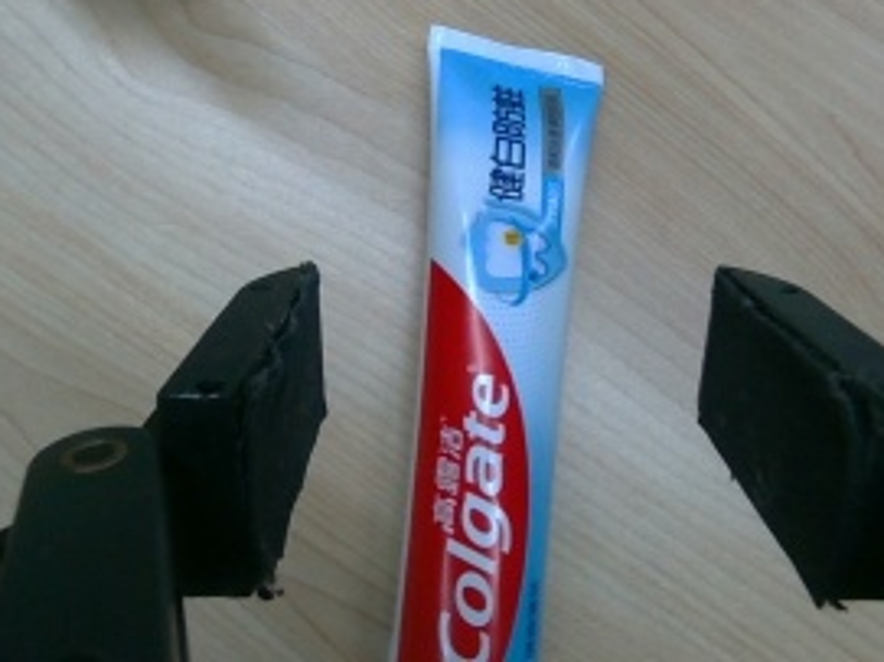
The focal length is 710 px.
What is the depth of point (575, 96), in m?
0.226
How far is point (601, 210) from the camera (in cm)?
22.9
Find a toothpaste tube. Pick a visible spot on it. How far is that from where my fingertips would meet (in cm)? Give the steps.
Where the fingertips would meet: at (508, 311), depth ≈ 11.2 cm
Toothpaste tube: at (517, 96), depth ≈ 21.8 cm
Forward = object depth - fingertip depth = 21.8 - 11.2 = 10.6 cm
Right of the fingertips ≈ 1.1 cm
Down from the fingertips ≈ -6.0 cm
Distance = √(forward² + right² + down²) = √(10.6² + 1.1² + (-6.0)²) = 12.2 cm
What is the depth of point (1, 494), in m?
0.190
